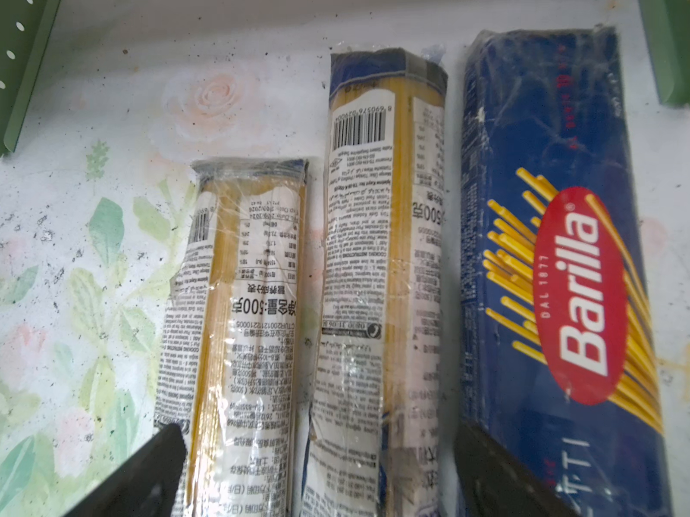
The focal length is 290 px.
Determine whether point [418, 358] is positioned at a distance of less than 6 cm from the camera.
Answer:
No.
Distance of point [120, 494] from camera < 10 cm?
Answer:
Yes.
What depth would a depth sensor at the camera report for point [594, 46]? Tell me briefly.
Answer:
15.9 cm.
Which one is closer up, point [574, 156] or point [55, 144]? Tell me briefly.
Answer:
Point [574, 156] is in front.
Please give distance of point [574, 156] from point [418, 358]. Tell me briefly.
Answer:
10.9 cm or so.
